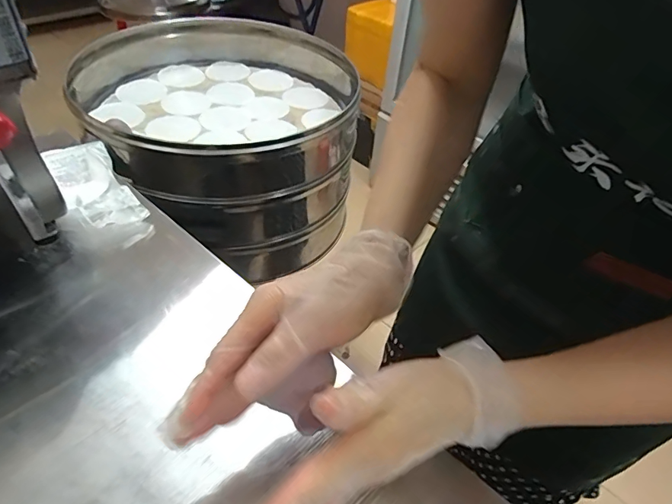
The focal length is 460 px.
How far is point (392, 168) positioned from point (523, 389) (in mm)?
184

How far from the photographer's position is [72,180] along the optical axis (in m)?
0.544

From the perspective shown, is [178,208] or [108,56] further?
[108,56]

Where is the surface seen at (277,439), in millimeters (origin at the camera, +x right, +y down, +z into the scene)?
(-45, 146, 343)

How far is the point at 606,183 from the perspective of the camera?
335 millimetres

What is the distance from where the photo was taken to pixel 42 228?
1.569 ft

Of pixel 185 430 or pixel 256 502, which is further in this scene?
pixel 256 502

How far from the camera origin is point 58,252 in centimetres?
48.4

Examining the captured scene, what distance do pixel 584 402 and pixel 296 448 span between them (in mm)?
203

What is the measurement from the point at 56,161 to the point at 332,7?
185.1 cm

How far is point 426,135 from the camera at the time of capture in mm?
360

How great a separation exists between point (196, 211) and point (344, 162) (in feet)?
0.922

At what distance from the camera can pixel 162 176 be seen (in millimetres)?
778

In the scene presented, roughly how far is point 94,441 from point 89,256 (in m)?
0.237

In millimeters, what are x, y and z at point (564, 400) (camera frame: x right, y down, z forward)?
(139, 91, 270)

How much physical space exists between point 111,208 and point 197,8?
1986mm

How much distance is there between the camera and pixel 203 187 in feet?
2.666

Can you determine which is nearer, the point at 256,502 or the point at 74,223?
the point at 256,502

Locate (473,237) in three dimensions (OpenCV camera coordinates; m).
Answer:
(0.157, -0.015, 0.521)

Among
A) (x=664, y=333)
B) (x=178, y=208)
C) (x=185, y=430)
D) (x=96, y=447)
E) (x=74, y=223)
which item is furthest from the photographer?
(x=178, y=208)

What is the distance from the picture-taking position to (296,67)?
3.547ft

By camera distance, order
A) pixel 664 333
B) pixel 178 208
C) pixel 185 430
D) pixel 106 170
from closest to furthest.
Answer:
pixel 185 430 → pixel 664 333 → pixel 106 170 → pixel 178 208

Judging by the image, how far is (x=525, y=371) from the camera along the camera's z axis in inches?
11.22
